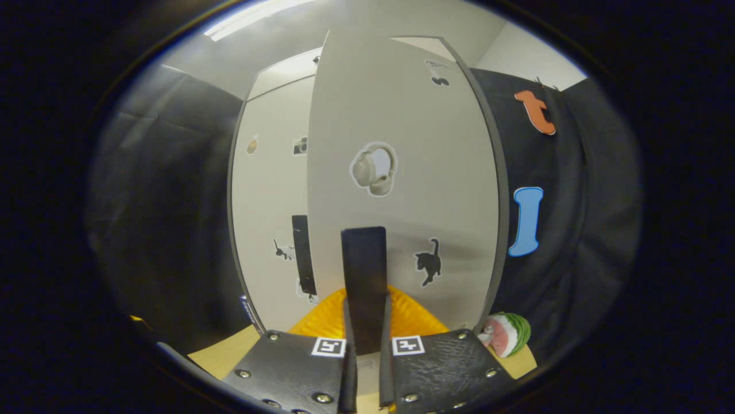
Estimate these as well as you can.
The difference in camera distance, the point at (498, 298) minus the point at (431, 258), is 0.383 m.
The picture puts the point at (234, 175) at a depth of 0.328 m.
Measured from the camera, the point at (474, 207) sits behind the point at (332, 336) by 0.144 m.
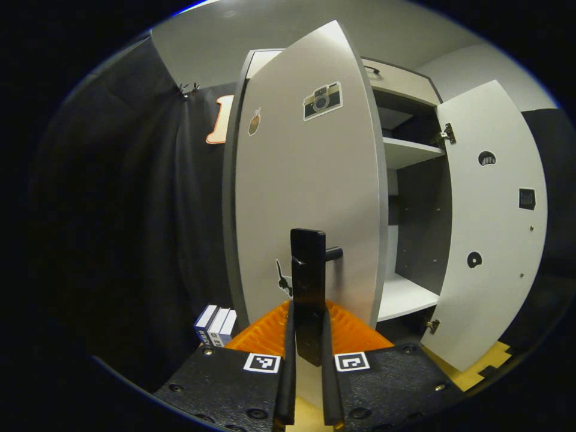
The picture puts the point at (342, 271) at a depth of 0.129 m.
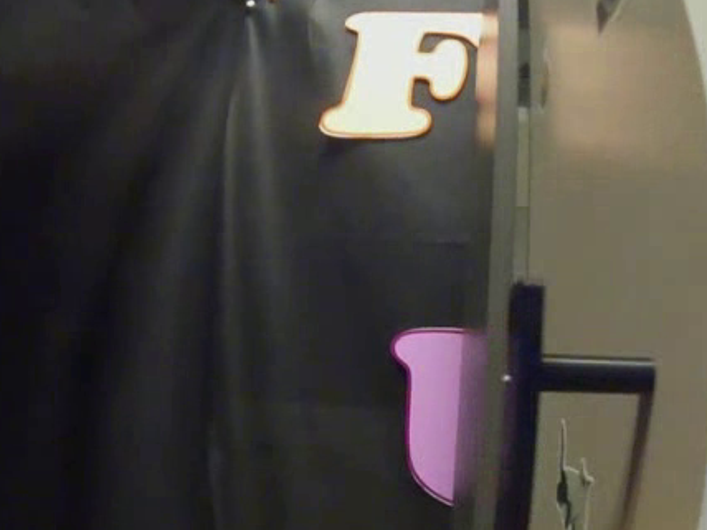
The picture puts the point at (420, 50) at a depth of 0.836 m.
